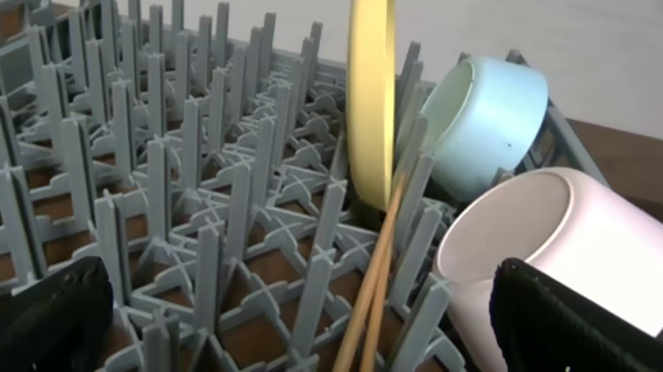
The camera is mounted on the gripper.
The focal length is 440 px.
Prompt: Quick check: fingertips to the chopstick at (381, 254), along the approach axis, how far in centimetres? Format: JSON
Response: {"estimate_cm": 13.8}

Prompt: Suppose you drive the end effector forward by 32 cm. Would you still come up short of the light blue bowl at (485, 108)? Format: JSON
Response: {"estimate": false}

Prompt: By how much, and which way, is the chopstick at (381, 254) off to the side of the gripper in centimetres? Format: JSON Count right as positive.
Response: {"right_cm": 5.3}

